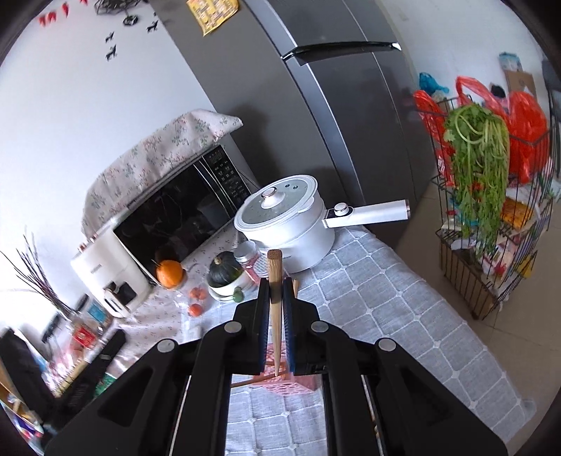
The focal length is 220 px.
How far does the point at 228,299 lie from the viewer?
0.556m

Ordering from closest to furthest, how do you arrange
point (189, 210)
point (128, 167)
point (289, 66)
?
point (289, 66) < point (128, 167) < point (189, 210)

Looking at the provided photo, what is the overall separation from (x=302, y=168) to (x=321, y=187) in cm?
9.5

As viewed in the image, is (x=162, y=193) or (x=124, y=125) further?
(x=124, y=125)

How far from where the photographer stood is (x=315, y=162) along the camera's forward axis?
661 mm

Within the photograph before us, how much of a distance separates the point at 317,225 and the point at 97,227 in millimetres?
587

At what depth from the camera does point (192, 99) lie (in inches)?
31.71

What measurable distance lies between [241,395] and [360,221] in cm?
46.0

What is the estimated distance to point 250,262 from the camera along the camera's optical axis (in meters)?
0.482

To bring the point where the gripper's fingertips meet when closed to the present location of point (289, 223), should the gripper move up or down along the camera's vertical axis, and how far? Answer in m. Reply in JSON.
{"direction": "up", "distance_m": 0.055}

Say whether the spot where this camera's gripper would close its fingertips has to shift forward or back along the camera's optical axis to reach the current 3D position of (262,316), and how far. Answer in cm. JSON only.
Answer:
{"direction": "back", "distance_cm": 4.2}

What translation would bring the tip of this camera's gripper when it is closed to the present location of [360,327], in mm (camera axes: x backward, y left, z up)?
(-232, -159, -145)

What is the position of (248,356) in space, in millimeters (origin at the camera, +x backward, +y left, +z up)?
(-66, 10, -44)

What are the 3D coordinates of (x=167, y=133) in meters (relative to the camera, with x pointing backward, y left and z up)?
(-0.526, 0.320, 0.288)

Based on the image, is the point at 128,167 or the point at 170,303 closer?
the point at 128,167

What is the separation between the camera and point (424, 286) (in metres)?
0.348

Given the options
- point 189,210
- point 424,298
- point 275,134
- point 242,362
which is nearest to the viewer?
point 242,362

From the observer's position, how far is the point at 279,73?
48.0 cm

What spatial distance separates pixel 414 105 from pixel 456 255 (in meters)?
0.776

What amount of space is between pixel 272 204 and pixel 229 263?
19.9 centimetres

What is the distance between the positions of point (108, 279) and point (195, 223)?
0.376m

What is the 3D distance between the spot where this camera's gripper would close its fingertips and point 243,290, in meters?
0.438

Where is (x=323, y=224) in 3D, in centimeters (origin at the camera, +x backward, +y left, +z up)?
(-51.0, -11.2, 1.7)

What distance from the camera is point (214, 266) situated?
579 millimetres

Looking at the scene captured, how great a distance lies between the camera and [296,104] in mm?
532

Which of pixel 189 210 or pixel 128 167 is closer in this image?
pixel 128 167

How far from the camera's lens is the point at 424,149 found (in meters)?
0.876
